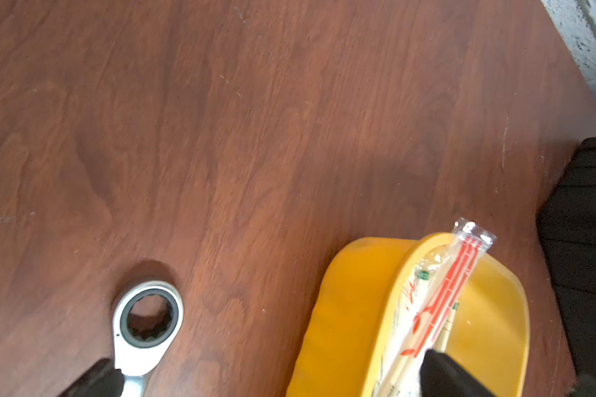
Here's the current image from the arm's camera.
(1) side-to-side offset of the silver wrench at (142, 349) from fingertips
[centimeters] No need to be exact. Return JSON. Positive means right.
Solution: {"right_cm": -6}
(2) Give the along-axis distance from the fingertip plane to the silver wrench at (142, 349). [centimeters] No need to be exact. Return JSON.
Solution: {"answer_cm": 3}
